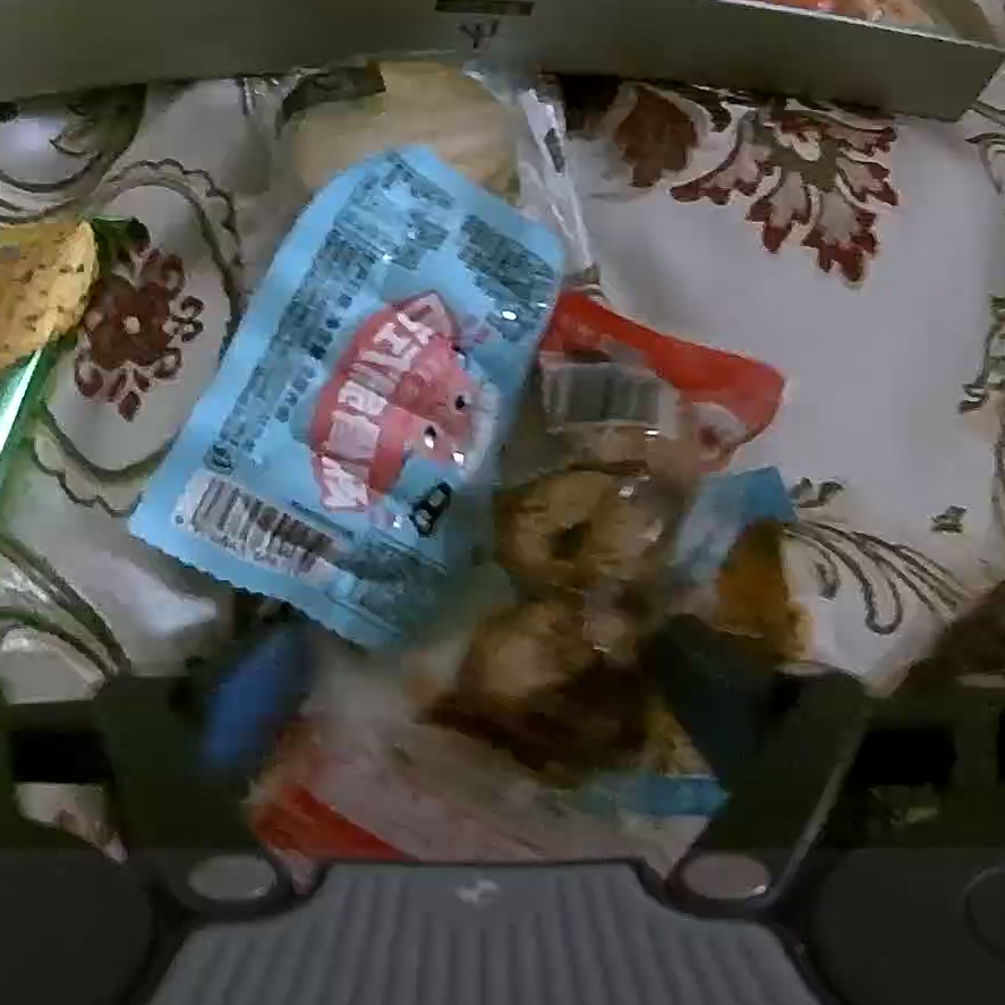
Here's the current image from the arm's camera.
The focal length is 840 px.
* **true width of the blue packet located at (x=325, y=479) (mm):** 56
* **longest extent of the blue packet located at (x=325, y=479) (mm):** 88
